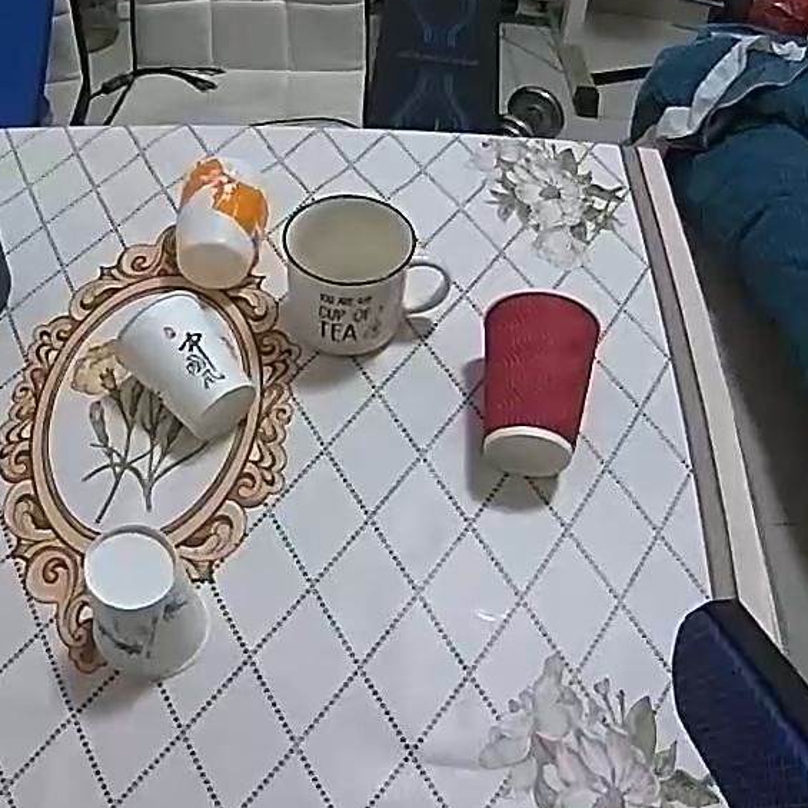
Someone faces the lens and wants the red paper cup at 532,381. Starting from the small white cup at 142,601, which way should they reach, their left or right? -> left
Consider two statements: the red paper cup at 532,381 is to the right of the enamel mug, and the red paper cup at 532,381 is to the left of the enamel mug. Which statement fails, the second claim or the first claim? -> the second claim
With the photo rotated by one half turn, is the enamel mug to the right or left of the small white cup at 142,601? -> left
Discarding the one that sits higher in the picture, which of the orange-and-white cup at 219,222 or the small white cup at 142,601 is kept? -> the small white cup
